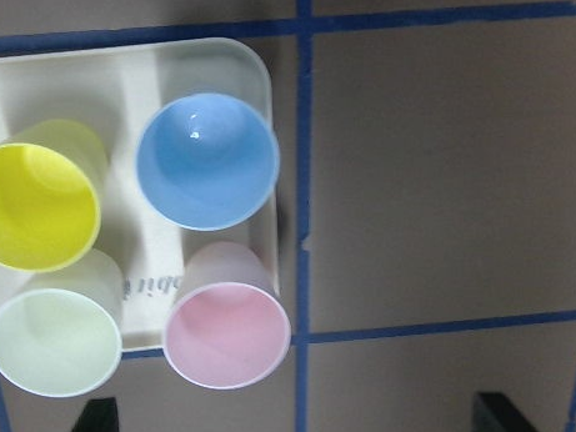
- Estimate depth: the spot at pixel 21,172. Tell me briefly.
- Depth: 0.345 m.
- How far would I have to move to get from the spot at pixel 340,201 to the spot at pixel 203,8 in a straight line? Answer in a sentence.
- It's about 0.161 m.
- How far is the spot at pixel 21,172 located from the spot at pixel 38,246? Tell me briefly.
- Close to 0.051 m.
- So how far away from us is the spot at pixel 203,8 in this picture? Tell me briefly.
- Estimated at 0.349 m.
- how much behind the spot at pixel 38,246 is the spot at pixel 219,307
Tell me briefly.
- Around 0.078 m, I think.
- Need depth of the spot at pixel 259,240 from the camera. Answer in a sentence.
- It's roughly 0.413 m from the lens.
